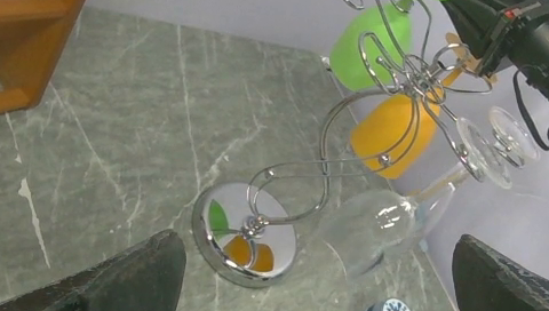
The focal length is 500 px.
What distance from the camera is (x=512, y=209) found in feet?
2.57

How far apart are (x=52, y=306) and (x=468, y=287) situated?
9.6 centimetres

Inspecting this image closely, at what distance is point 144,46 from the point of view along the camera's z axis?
0.75 m

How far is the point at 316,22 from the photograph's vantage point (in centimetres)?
94.8

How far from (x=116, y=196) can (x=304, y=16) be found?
0.52m

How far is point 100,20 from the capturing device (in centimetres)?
72.5

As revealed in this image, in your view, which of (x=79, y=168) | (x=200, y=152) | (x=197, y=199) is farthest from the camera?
(x=200, y=152)

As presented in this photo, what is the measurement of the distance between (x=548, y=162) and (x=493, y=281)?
74.7cm

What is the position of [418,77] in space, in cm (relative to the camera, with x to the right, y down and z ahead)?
(13.0, -7.1, 43.7)

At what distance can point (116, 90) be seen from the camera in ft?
2.19

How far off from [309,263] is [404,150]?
24.6 centimetres

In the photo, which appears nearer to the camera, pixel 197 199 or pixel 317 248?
pixel 197 199

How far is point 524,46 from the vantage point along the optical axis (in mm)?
434

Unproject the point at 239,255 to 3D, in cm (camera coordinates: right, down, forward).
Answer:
(-4.0, 12.1, 59.8)

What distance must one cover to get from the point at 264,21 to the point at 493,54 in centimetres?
51.4

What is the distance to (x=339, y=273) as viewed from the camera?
0.70 metres

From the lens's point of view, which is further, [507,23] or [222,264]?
[222,264]

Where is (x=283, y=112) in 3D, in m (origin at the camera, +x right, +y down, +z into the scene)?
(0.018, -0.072, 0.847)

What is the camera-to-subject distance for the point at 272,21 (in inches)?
35.46

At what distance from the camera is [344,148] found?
0.89m

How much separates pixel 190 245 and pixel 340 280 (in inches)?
8.96

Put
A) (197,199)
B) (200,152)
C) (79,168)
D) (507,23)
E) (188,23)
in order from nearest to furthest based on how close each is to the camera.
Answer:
(507,23)
(79,168)
(197,199)
(200,152)
(188,23)
